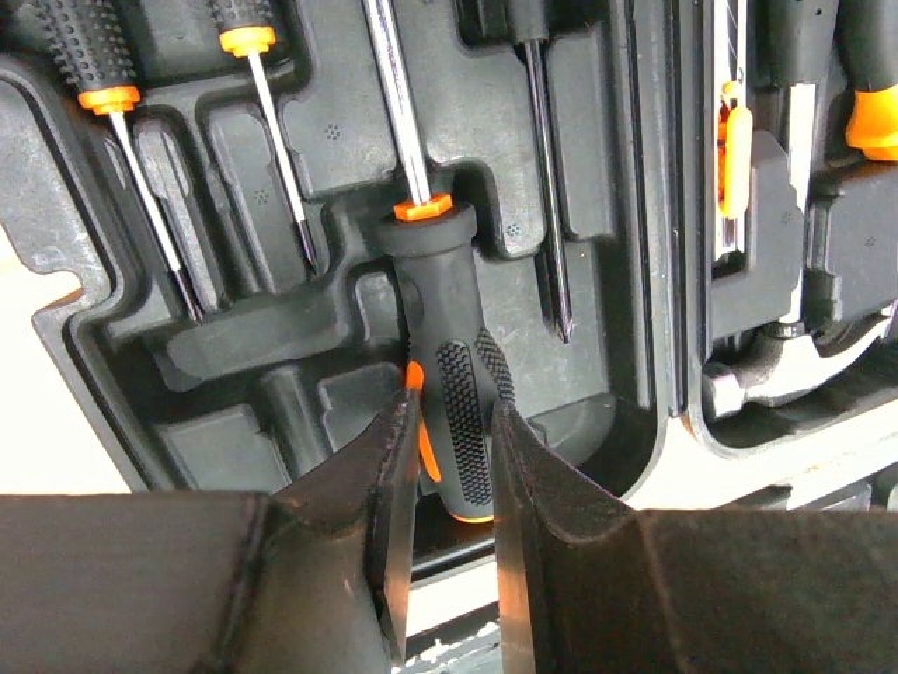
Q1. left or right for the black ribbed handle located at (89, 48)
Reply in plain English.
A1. The answer is left.

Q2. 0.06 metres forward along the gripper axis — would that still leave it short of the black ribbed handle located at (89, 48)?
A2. no

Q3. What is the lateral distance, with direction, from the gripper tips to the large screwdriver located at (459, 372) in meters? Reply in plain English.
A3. From here, 0.001 metres right.

